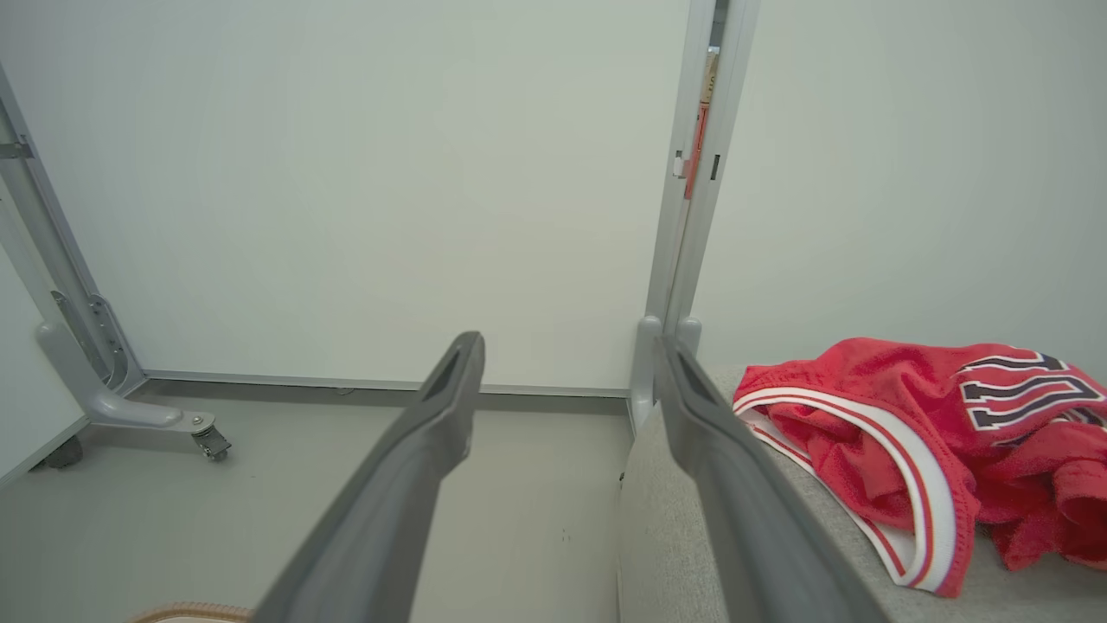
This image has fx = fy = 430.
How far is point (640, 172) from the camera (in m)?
0.609
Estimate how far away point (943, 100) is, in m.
0.549
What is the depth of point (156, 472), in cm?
67.5
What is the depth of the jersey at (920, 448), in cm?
24.5
